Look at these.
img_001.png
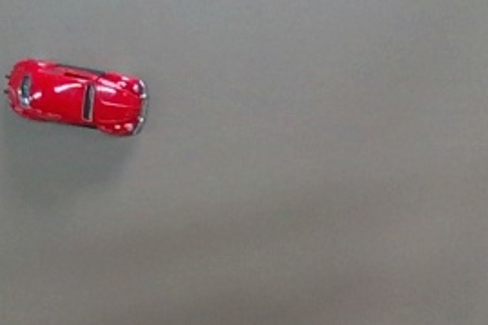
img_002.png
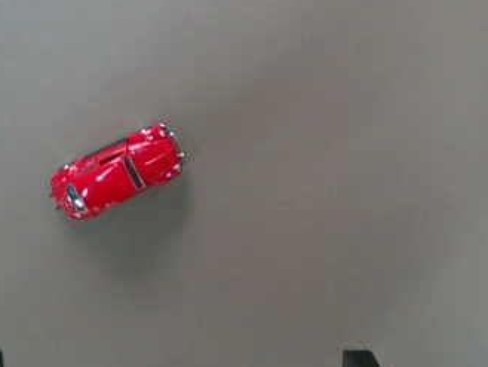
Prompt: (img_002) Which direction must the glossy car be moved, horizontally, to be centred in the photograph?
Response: right

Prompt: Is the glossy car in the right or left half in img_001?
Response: left

